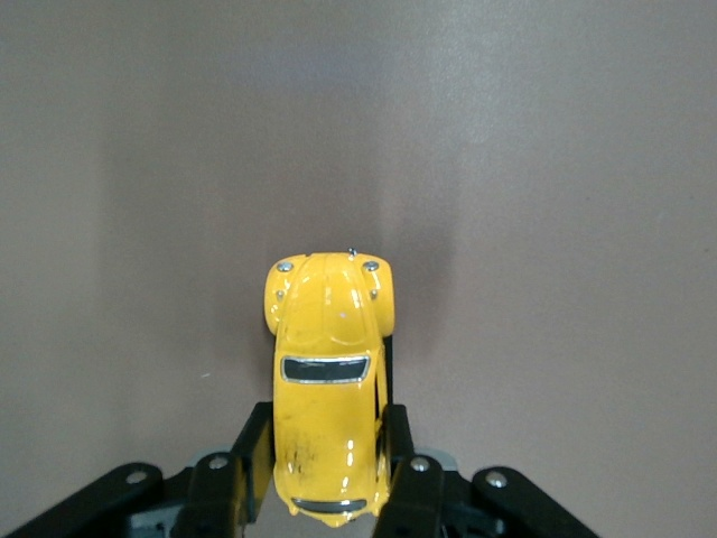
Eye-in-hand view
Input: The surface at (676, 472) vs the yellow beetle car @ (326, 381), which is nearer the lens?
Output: The yellow beetle car @ (326, 381) is closest.
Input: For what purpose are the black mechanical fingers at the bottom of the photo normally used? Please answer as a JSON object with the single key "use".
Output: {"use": "gripping and holding objects"}
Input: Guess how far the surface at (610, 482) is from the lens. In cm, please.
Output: 17.7 centimetres or so.
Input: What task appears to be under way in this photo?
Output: Grasping a toy car
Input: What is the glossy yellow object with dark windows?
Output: A toy car
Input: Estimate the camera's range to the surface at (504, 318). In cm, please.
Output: Maybe 17.3 centimetres.
